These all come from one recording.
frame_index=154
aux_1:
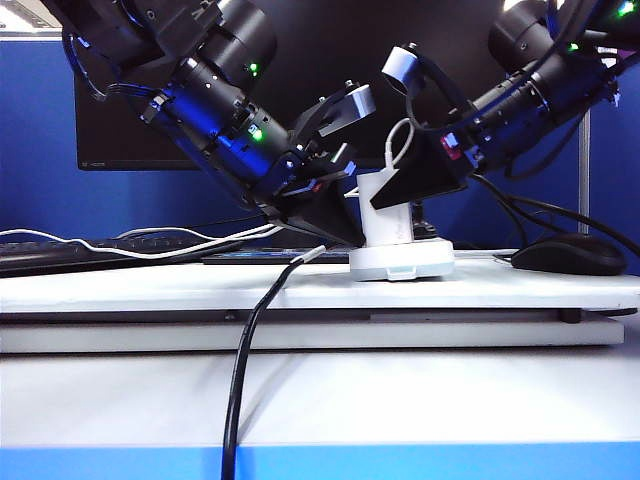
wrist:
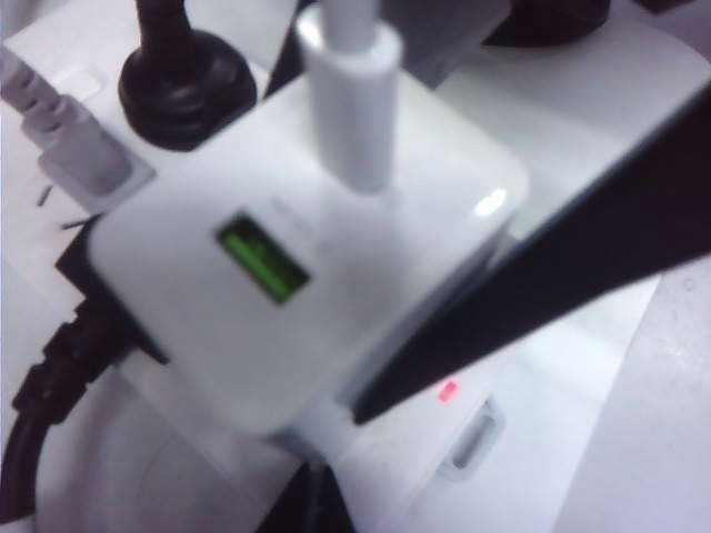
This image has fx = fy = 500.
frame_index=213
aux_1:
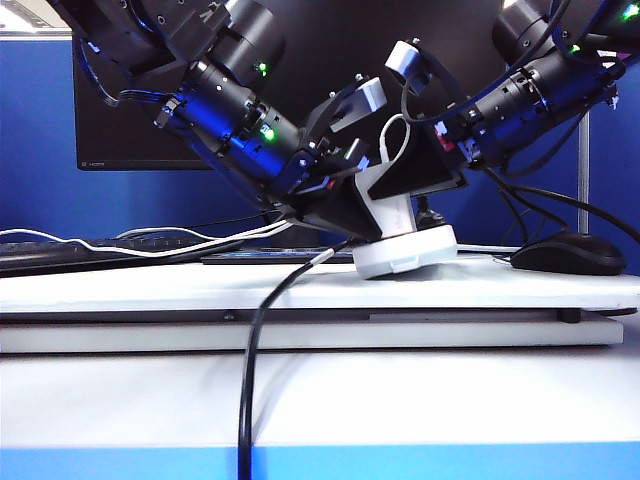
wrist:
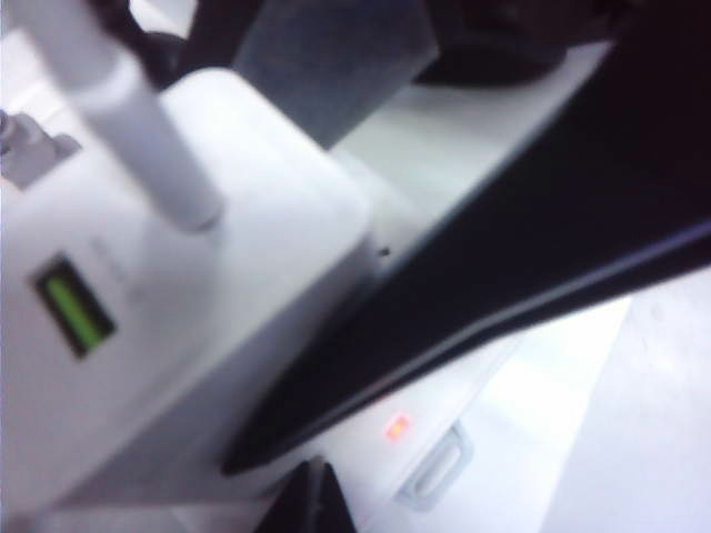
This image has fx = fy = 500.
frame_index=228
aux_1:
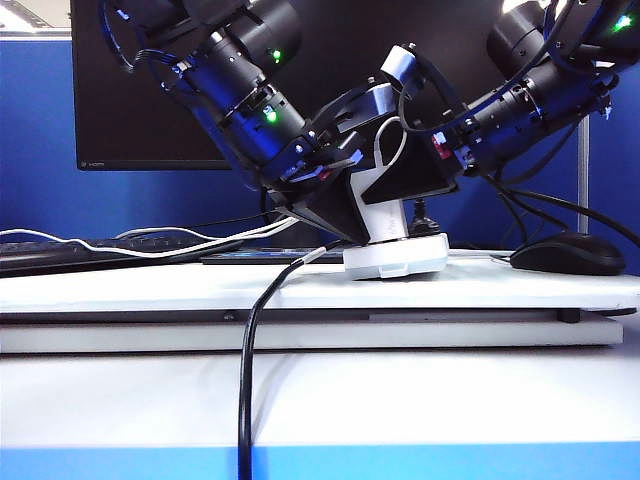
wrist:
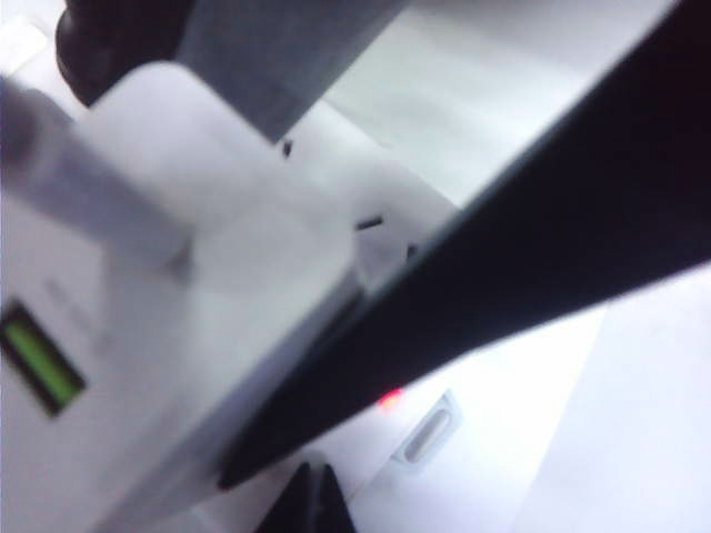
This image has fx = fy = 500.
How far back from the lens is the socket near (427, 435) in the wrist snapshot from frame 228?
120 mm
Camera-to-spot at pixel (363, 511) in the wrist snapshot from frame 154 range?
123 mm
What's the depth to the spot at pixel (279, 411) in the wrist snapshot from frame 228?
65 mm
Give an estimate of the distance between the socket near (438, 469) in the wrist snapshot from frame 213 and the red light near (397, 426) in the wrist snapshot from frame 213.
19 mm
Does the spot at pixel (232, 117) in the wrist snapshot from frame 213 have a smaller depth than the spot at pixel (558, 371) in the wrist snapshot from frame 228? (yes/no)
yes
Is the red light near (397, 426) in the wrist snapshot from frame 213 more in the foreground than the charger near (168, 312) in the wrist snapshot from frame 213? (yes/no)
no
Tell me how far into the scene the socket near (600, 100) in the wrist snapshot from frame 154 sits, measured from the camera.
210 mm
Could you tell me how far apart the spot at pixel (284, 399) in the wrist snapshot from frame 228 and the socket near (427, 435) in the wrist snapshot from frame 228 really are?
65 mm
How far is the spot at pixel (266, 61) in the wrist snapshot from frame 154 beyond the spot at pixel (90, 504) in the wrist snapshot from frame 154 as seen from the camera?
79 mm
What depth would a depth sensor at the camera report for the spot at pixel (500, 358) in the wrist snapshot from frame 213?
148 mm
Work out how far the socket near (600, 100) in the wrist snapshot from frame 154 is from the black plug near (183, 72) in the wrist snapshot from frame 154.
163 mm
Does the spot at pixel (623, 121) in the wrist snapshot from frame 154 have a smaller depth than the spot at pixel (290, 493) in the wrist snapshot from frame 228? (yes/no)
no
